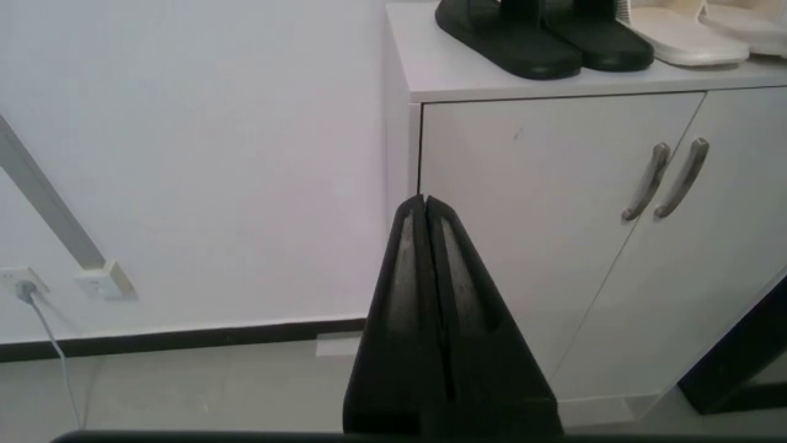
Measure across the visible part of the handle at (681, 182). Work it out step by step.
Physical span: about 9.8 cm
Edge pixels: (662, 217), (705, 140)
Apparent span = sqrt((705 - 662)^2 + (217 - 140)^2) = 88 px
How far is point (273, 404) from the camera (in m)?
0.941
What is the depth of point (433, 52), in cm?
39.2
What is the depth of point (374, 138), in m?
0.692
